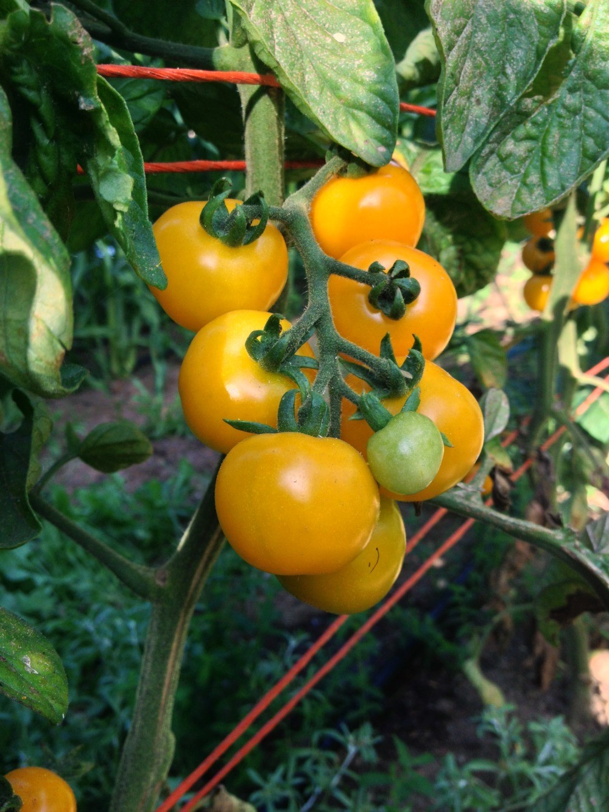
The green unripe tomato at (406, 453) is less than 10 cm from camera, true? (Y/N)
N
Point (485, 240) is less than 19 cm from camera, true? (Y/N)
N
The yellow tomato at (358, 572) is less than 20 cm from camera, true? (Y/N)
N
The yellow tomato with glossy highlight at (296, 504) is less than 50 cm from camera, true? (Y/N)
Y
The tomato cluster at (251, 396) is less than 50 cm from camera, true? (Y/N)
Y
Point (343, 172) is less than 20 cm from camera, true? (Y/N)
N
